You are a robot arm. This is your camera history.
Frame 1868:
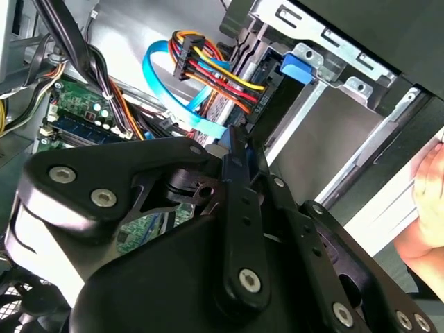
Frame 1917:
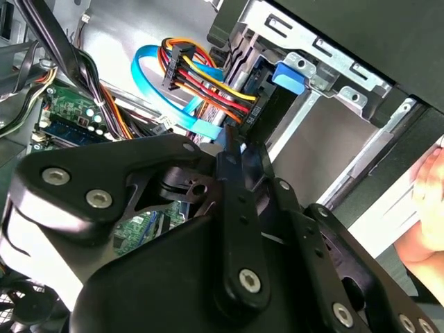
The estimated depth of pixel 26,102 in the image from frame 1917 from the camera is 28 centimetres.
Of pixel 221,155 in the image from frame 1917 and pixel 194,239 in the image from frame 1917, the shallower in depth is pixel 194,239 in the image from frame 1917.
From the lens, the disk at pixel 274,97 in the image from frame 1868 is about 16 centimetres away.
